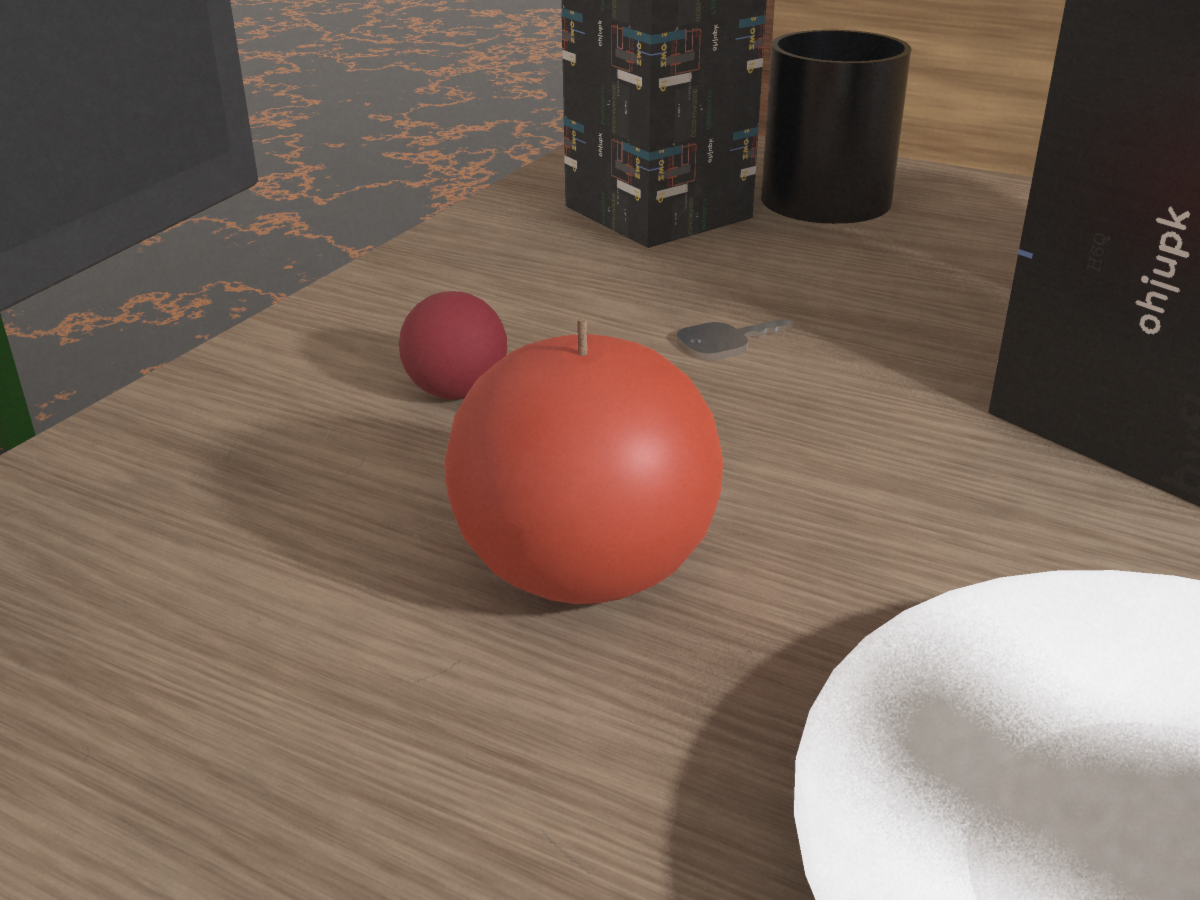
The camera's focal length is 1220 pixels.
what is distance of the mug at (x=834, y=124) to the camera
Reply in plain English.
Maybe 58.1 cm.
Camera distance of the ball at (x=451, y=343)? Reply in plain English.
Maybe 43.0 cm.
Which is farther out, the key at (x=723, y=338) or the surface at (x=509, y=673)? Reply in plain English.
The key at (x=723, y=338), I'd say.
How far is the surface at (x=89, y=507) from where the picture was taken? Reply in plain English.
It's roughly 39.6 cm from the lens.
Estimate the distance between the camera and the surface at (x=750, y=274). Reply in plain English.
Depth: 55.4 cm.
